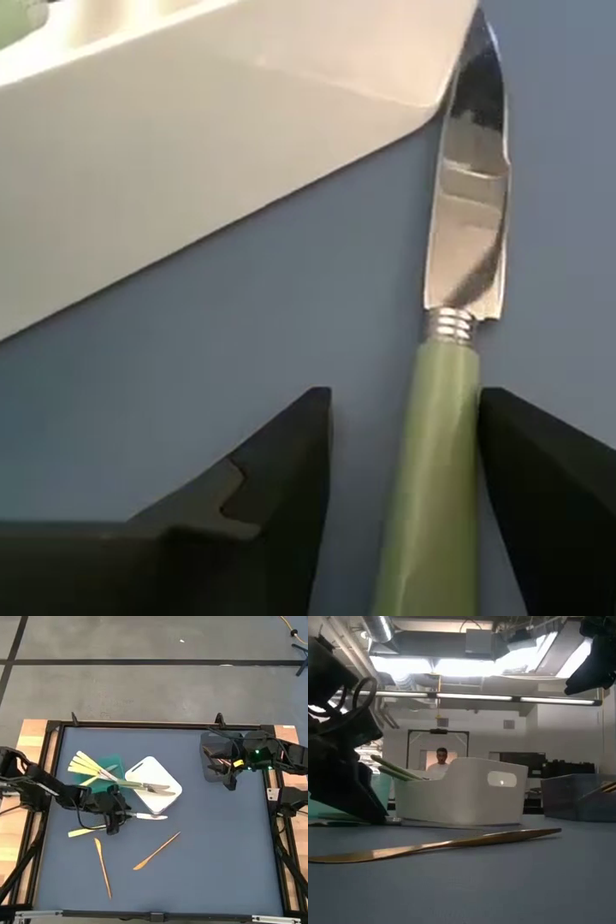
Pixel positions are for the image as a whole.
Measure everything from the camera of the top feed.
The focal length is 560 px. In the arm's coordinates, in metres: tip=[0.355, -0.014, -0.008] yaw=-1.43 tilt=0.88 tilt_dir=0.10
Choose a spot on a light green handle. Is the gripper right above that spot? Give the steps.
Light green handle: pixel (425, 430)
Going straight down, the gripper lands at: (403, 411)
Gap right in the image ≈ 0.002 m
Gap up in the image ≈ -0.006 m
Image right, in the arm's axes = (cos(yaw), sin(yaw)) = (cos(-1.43), sin(-1.43)) = (0.140, -0.990)
Image up, in the arm's axes = (-sin(yaw), cos(yaw)) = (0.990, 0.140)
Move = gap right · image right + gap up · image up = 0.002 · (0.140, -0.990) + (-0.006) · (0.990, 0.140) = (-0.006, -0.003) m
New position = tip + move = (0.355, -0.014) + (-0.006, -0.003) = (0.349, -0.017) m
Distance to move = √((-0.006)² + (-0.003)²) = 0.007 m
Lined up (within 0.02 m)? 0.007 < 0.02, so yes
